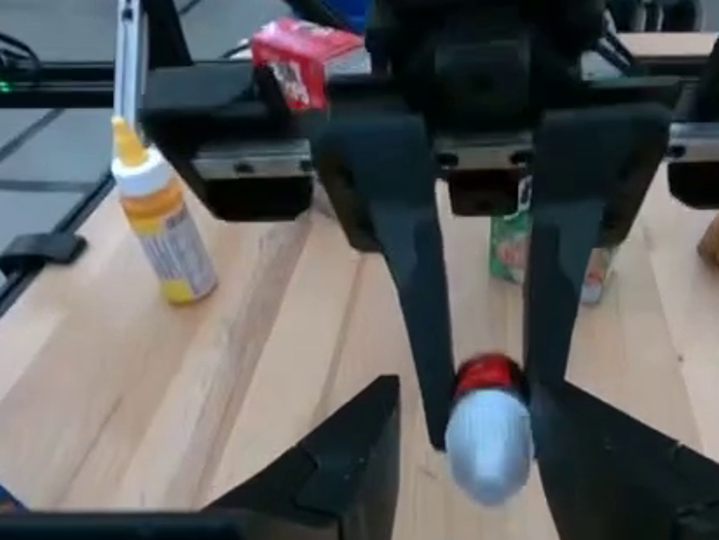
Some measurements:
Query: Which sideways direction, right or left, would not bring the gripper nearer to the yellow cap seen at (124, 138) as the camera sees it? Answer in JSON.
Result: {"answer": "right"}
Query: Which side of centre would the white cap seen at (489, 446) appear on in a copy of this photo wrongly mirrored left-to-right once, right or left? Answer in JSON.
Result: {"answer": "left"}
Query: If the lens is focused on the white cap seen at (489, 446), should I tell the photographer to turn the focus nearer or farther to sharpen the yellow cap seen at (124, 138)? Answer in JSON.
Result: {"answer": "farther"}
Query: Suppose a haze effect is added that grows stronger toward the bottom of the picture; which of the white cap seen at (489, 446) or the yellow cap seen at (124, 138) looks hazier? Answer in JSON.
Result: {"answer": "the white cap"}
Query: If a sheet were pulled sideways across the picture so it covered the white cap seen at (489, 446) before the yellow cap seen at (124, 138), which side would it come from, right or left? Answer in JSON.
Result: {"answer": "right"}
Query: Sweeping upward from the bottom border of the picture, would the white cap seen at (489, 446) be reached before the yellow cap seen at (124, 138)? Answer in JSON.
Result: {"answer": "yes"}
